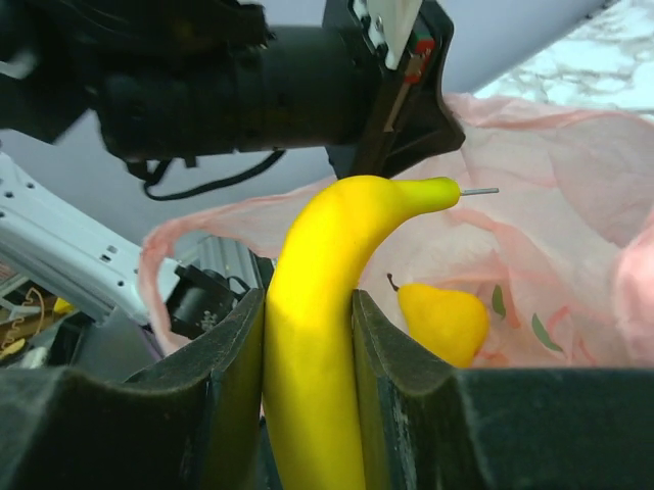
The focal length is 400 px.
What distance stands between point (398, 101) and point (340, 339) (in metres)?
0.110

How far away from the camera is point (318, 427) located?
0.362ft

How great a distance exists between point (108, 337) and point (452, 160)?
63.5 cm

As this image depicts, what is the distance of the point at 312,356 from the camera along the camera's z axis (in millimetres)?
116

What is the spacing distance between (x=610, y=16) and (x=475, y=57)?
20.2 cm

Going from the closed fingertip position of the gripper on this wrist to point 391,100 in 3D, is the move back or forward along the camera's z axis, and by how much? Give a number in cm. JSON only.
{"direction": "forward", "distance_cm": 2.5}

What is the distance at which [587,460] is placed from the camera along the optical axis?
2.9 cm

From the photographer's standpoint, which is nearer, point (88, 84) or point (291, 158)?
point (88, 84)

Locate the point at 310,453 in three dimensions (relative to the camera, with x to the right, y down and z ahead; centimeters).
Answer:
(-0.5, 5.7, 10.9)

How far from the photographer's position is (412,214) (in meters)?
0.166

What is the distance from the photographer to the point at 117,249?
383 millimetres

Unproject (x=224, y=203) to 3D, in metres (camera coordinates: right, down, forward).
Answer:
(-0.183, -0.076, 0.697)

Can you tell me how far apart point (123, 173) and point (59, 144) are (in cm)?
8.8

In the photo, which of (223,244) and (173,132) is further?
(223,244)

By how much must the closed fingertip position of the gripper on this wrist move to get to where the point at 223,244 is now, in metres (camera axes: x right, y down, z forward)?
(-0.178, -0.024, 0.545)

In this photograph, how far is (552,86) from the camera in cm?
57.5

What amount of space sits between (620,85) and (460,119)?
428 mm

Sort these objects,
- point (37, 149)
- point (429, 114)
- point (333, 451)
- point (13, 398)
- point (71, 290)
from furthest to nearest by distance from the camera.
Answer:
point (71, 290) > point (37, 149) > point (429, 114) > point (333, 451) > point (13, 398)

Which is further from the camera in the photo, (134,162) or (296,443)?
(134,162)

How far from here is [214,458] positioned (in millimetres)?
71

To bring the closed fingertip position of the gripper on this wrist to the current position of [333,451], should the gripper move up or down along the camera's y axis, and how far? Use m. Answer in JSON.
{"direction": "down", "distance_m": 0.037}

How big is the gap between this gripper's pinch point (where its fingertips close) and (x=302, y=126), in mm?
81

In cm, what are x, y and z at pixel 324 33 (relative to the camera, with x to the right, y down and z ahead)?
(-0.2, -9.6, 17.8)

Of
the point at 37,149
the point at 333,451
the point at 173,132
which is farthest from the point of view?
the point at 37,149

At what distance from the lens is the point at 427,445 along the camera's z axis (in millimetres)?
49

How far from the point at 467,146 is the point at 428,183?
120 millimetres

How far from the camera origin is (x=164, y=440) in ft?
0.174
